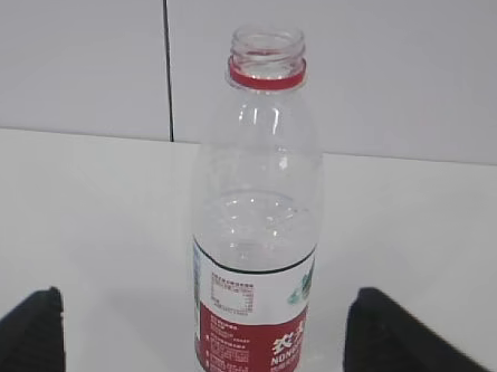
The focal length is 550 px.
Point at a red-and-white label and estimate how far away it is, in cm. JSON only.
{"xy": [251, 313], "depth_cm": 26.5}
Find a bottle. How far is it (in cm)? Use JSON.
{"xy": [259, 164], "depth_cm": 23.1}
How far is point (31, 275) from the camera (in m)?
0.43
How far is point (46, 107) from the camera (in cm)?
59.0
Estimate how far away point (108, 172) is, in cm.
54.1
